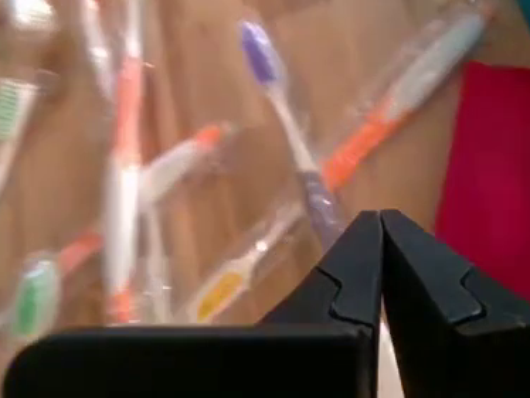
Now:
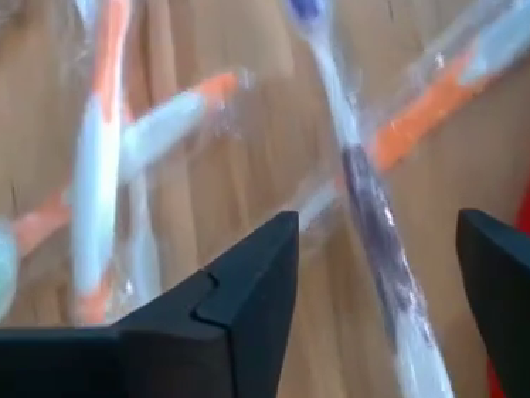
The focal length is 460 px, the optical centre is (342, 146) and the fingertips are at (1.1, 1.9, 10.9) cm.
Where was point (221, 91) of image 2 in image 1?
[210, 139]
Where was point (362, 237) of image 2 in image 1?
[321, 244]
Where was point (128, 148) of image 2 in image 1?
[142, 186]
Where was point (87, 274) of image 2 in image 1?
[115, 284]
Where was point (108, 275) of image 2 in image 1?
[131, 285]
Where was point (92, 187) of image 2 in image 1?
[117, 218]
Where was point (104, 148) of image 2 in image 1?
[124, 188]
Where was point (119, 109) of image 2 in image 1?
[134, 159]
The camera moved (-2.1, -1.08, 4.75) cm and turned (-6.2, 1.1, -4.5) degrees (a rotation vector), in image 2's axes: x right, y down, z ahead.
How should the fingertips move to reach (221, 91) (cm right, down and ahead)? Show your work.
In image 1: (210, 139)
Lens distortion: small
With the camera's turn undone = (210, 139) rotated by (6.2, -1.1, 4.5) degrees = (202, 78)
Disparity in x = 202 - 221 = -19 px
Pixels from centre = 202 - 342 = -140 px
Depth = (focal length * move right - pixels from centre * move ahead) / disparity = (460 * (-2.1) - (-140) * 4.75) / (-19) = (-966 - (-665)) / (-19) = -301 / (-19) = 15.8 cm
Right of the camera = (x - centre x) * depth / focal length = (221 - 342) * 15.8 / 460 = -4.2 cm
Down from the camera = (y - centre y) * depth / focal length = (91 - 146) * 15.8 / 460 = -1.9 cm
From the fingertips = (right, down, depth) - fingertips = (-4.2, -1.9, 15.8) - (1.1, 1.9, 10.9) = (-5.3, -3.8, 4.9) cm
Is that point where the fingertips would close? no
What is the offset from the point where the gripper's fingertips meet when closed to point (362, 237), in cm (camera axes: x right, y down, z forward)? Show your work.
In image 1: (321, 244)
Lens distortion: small
With the camera's turn undone = (321, 244) rotated by (6.2, -1.1, 4.5) degrees = (307, 191)
Disparity in x = 307 - 362 = -55 px
Pixels from centre = 307 - 342 = -35 px
Depth = (focal length * move right - pixels from centre * move ahead) / disparity = (460 * (-2.1) - (-35) * 4.75) / (-55) = (-966 - (-166.25)) / (-55) = -799.75 / (-55) = 14.5 cm
Right of the camera = (x - centre x) * depth / focal length = (362 - 342) * 14.5 / 460 = 0.6 cm
Down from the camera = (y - centre y) * depth / focal length = (237 - 146) * 14.5 / 460 = 2.9 cm
From the fingertips = (right, down, depth) - fingertips = (0.6, 2.9, 14.5) - (1.1, 1.9, 10.9) = (-0.5, 1.0, 3.6) cm
Is that point where the fingertips would close? no
